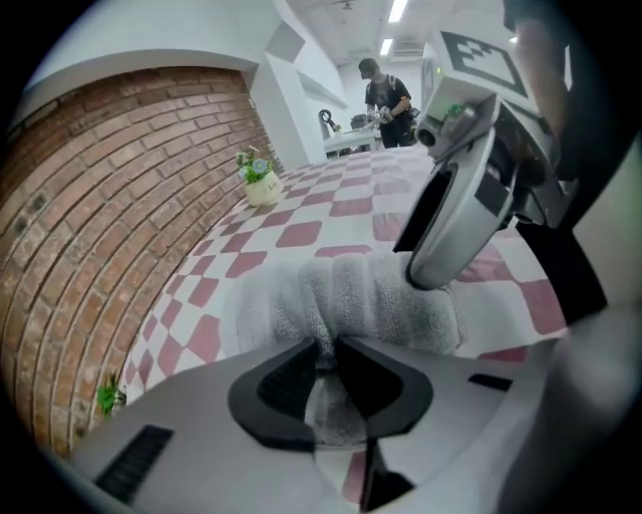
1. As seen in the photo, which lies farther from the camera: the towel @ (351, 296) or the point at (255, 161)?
point at (255, 161)
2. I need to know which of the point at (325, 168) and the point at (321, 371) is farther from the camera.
point at (325, 168)
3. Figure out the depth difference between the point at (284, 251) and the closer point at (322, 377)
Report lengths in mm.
132
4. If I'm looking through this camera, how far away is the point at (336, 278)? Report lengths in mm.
118
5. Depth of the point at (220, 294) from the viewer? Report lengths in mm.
231
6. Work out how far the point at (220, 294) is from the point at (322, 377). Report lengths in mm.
216
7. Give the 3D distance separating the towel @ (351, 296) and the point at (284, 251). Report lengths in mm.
172
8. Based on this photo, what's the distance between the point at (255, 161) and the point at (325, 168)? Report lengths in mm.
327
